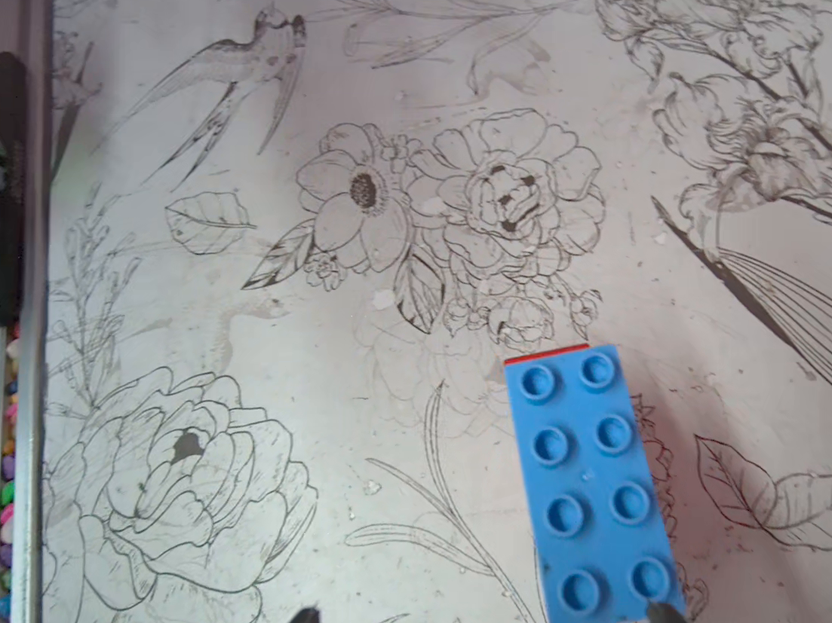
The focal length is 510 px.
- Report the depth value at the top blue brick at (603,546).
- 122 millimeters
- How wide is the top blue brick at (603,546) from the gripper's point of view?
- 31 millimeters
